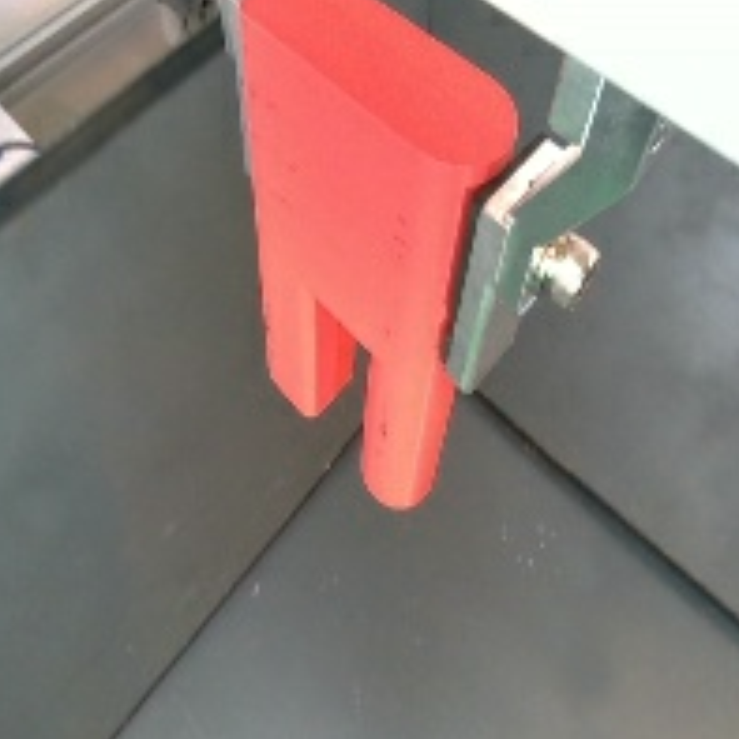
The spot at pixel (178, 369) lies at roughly 0.347 metres from the camera.
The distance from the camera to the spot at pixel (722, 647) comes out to 0.365 metres.
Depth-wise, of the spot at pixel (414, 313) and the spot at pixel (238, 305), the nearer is the spot at pixel (414, 313).
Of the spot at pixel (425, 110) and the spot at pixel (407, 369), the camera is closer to the spot at pixel (425, 110).
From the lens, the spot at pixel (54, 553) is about 0.312 metres away.
